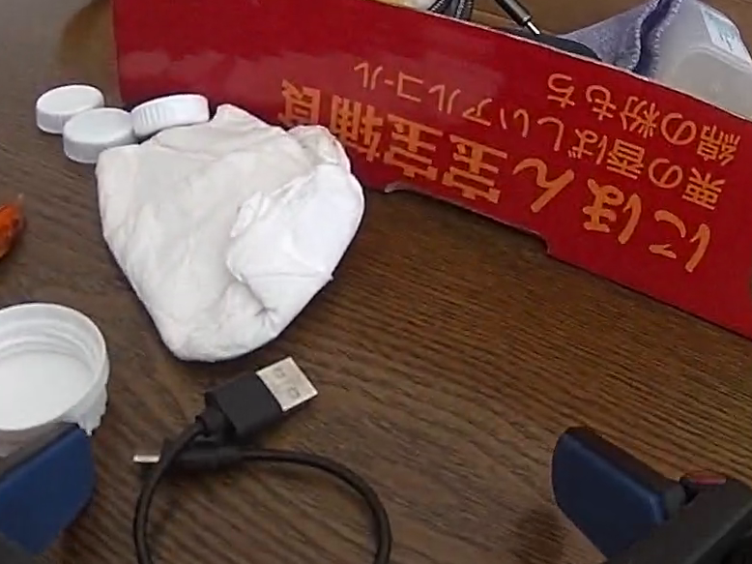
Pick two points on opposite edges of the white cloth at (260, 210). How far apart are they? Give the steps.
Physical size ≈ 7.3 cm
Endpoints: (125, 277), (350, 166)
Apparent size = √((350 − 125)² + (277 − 166)²) = 251 px
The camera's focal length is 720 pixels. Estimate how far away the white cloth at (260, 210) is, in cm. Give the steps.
Depth = focal length × physical size ÷ apparent size = 720 × 7.3 ÷ 251 = 20.9 cm
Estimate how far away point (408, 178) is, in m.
0.243
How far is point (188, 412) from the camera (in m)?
0.170
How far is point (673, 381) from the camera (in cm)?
18.8
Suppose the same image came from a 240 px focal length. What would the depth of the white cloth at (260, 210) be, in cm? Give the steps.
Depth = focal length × physical size ÷ apparent size = 240 × 7.3 ÷ 251 = 7.0 cm
